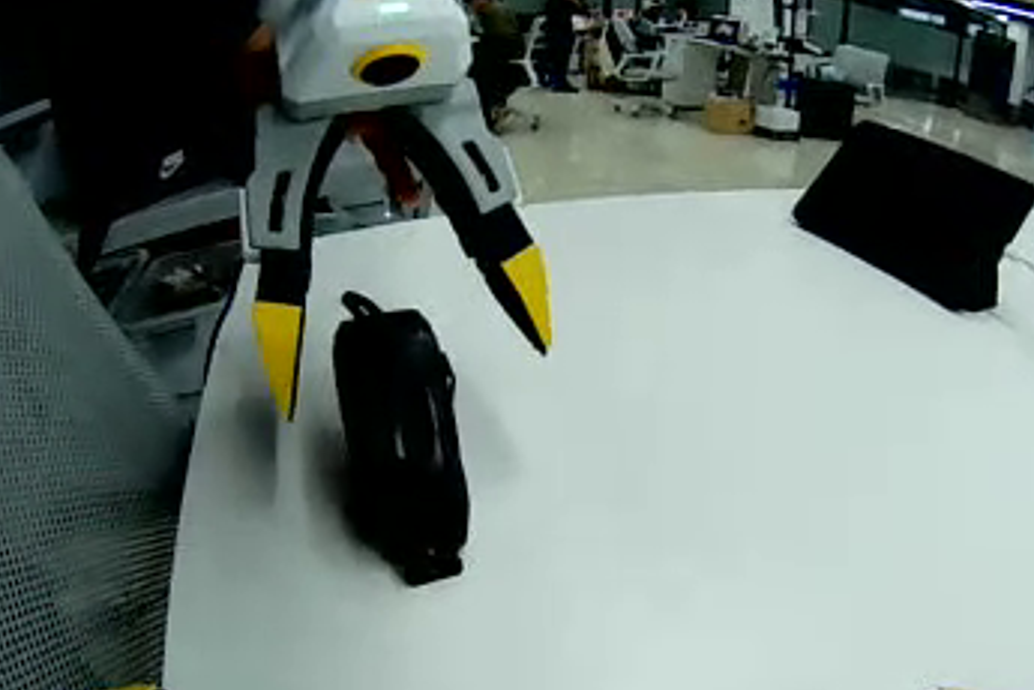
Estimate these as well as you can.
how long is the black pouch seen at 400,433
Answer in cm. 10.9 cm
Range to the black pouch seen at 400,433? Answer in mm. 236 mm
